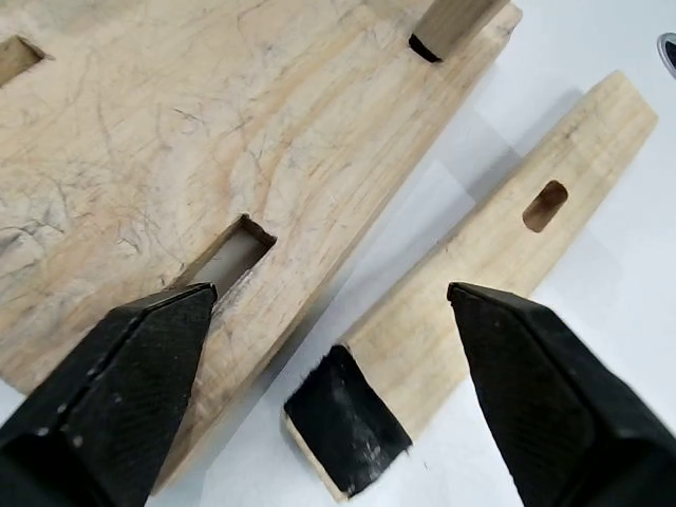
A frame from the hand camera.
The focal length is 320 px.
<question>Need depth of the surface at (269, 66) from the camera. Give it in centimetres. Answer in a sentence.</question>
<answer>In camera coordinates, the surface at (269, 66) has a depth of 13 cm.</answer>
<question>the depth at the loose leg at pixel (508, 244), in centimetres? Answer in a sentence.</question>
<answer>The z-distance from the camera to the loose leg at pixel (508, 244) is 13 cm.</answer>
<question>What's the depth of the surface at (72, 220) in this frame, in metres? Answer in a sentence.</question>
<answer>In this image, the depth of the surface at (72, 220) is roughly 0.10 m.</answer>
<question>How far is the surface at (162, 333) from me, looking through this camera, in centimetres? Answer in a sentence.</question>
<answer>The distance from the camera to the surface at (162, 333) is 7 cm.</answer>
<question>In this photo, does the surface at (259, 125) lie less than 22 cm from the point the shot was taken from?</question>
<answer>Yes.</answer>
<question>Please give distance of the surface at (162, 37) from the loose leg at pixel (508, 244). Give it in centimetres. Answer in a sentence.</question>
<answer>A straight line from the surface at (162, 37) to the loose leg at pixel (508, 244) would be 15 cm long.</answer>
